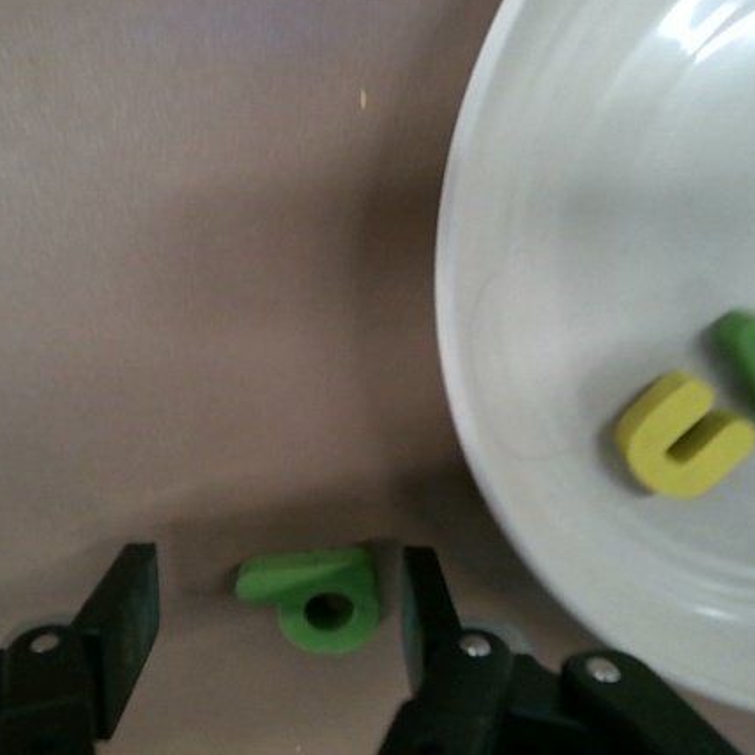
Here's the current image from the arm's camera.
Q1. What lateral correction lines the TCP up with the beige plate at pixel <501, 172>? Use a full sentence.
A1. Compared with the fingertips, the beige plate at pixel <501, 172> sits off to the side by 4.3 centimeters to the right.

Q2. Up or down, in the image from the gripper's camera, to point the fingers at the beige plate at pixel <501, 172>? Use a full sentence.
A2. For pointing at the beige plate at pixel <501, 172>, the required shift in the wrist image is up.

